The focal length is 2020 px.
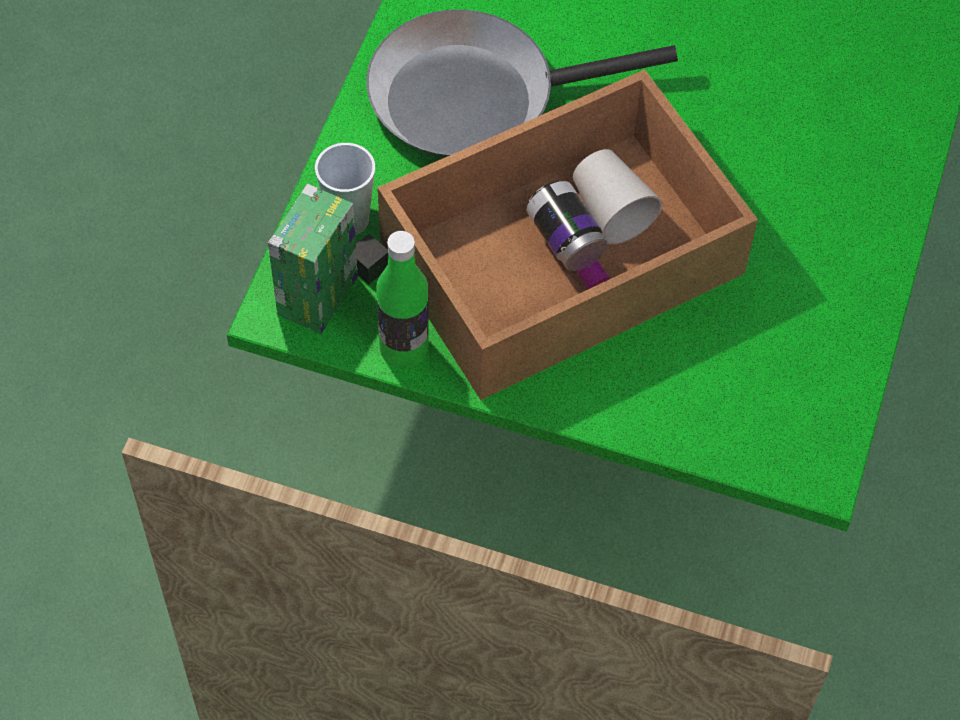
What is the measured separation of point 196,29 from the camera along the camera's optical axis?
3.690 metres

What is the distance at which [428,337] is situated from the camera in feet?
8.040

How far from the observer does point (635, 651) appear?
223.9 cm

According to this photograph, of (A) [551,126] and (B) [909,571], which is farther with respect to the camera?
(B) [909,571]

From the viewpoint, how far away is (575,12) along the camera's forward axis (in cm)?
274.3

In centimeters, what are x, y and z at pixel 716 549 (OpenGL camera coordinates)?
(37.2, -29.8, -317.8)

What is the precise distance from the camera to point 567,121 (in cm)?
252.3

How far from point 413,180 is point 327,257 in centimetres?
15.7

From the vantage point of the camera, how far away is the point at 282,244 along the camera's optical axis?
7.707 feet

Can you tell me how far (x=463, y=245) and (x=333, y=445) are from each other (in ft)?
2.623

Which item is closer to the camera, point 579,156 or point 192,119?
point 579,156

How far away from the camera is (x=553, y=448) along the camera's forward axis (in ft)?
10.709

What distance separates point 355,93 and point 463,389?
47.1cm

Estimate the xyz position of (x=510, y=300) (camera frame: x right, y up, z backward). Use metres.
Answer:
(0.038, 0.074, -2.503)

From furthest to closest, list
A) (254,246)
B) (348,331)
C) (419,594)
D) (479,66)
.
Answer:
(254,246)
(479,66)
(348,331)
(419,594)

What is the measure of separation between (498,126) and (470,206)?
13.6 cm

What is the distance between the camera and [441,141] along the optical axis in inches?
103.30
